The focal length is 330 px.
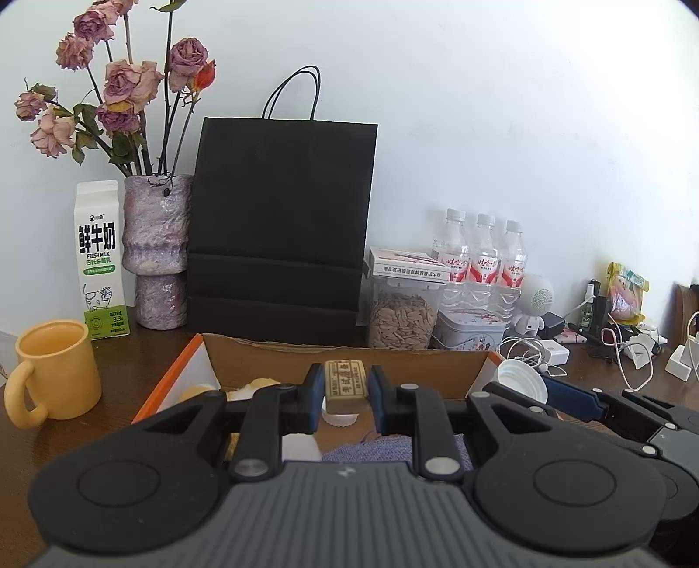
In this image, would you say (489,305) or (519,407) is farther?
(489,305)

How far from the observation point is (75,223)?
32.8 centimetres

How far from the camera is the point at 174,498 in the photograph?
0.146 feet

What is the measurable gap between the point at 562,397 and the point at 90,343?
0.423 meters

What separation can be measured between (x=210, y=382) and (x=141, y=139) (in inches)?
13.38

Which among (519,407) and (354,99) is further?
(354,99)

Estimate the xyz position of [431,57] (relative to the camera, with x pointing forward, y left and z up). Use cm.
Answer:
(47.4, -15.5, 43.3)

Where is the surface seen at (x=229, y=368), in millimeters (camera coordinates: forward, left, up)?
(331, 128, -83)

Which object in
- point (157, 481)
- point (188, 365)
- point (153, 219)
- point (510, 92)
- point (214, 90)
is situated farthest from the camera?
point (510, 92)

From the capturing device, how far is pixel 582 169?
55.2cm

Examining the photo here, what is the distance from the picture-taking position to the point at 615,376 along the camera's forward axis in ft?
1.433

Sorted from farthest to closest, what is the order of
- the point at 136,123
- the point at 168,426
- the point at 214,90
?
1. the point at 214,90
2. the point at 136,123
3. the point at 168,426

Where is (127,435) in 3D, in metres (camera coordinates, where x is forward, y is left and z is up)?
(0.060, 0.053, -0.035)

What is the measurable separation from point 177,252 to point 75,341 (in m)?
0.207

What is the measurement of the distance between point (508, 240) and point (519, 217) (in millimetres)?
70

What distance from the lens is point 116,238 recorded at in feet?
1.242

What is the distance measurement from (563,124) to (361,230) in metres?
0.538

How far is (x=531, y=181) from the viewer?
1.814 ft

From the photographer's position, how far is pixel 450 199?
21.66 inches

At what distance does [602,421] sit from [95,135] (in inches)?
26.10

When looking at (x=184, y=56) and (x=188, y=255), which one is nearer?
(x=184, y=56)

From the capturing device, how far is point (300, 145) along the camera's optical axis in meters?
0.410

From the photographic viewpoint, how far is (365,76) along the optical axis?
47.9 centimetres
